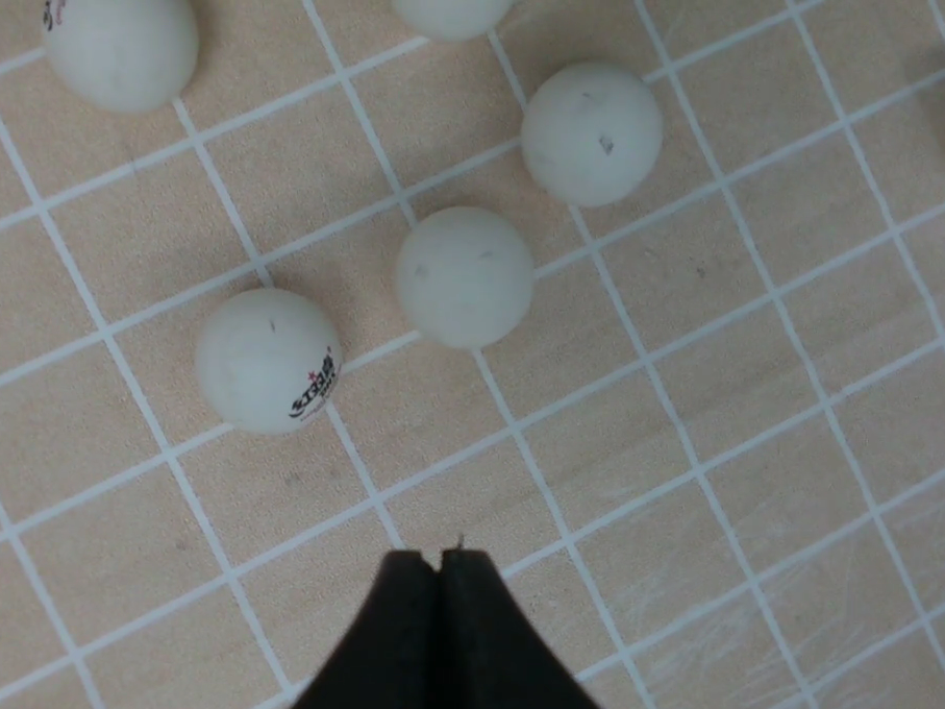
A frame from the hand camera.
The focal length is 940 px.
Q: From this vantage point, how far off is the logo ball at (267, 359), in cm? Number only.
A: 24.0
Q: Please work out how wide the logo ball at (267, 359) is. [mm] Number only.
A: 37
